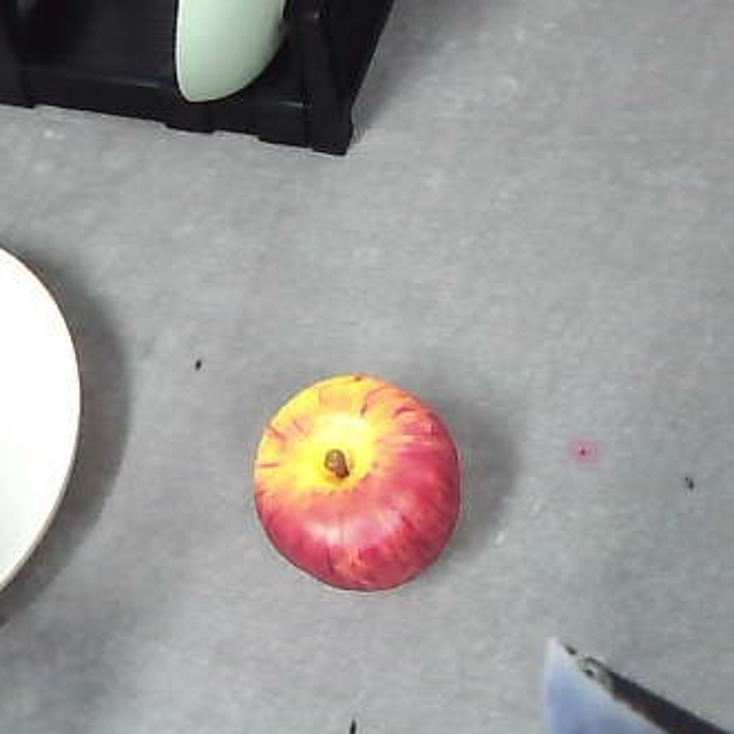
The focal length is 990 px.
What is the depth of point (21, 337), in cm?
43.4
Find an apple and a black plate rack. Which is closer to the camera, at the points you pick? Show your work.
Apple: pixel (357, 456), depth ≈ 32.9 cm
Black plate rack: pixel (18, 25), depth ≈ 48.2 cm
Comparison: 32.9 < 48.2
Closer: apple
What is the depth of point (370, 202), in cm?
43.5
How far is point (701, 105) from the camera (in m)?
0.414
